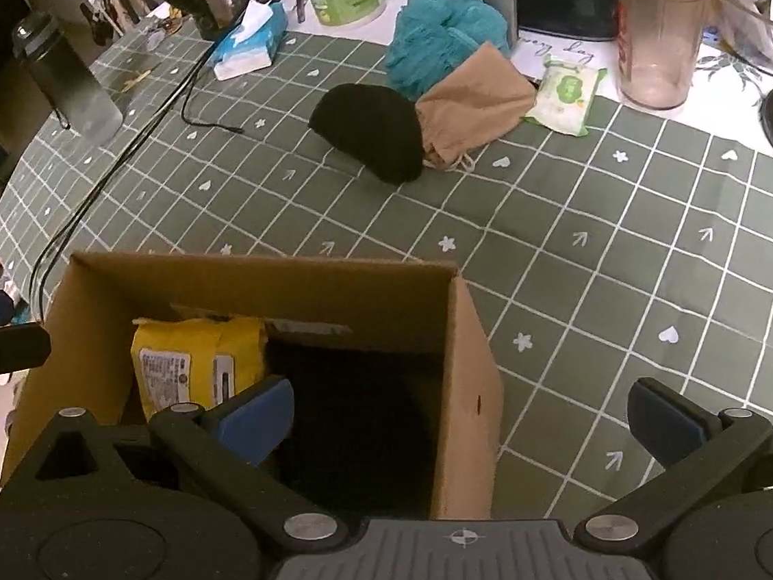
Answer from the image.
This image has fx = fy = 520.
Q1. What's the grasp width for the brown pouch (centimeters)? Number only.
A1. 6.9

